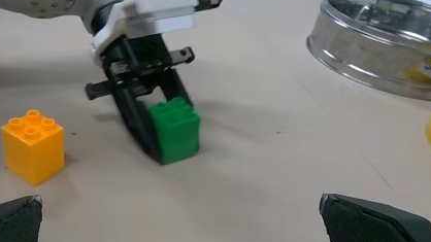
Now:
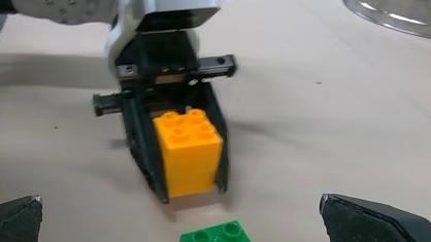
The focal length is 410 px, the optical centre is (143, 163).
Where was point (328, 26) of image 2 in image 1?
[291, 70]
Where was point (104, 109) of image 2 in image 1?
moved
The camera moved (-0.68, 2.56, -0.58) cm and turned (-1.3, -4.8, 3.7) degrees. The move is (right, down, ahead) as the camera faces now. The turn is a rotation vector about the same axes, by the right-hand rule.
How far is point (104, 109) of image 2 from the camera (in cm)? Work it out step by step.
Match in image 1: it moved, so can't triangulate
Estimated depth ≈ 26.7 cm
